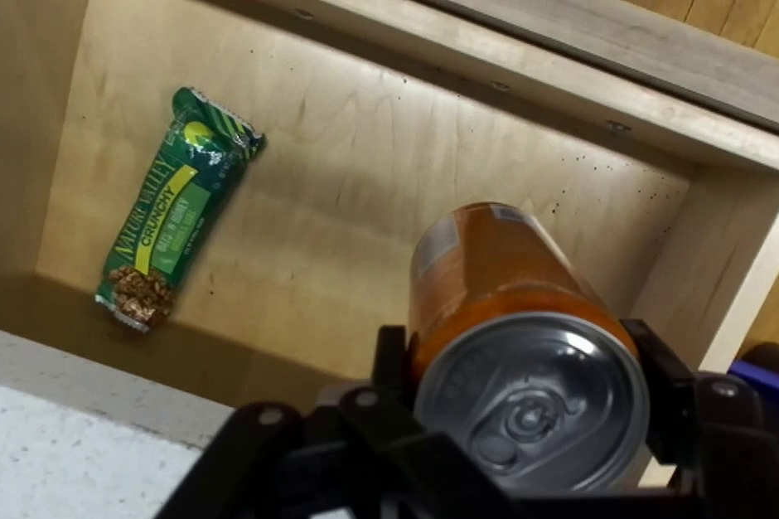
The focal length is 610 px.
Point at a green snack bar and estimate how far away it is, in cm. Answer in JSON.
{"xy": [175, 216], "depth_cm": 32.8}
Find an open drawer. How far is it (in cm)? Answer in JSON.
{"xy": [327, 216], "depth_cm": 34.8}
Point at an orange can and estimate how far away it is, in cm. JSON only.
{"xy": [511, 348], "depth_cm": 13.9}
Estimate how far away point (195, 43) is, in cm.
32.7
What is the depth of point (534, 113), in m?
0.33
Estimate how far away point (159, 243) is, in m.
0.33
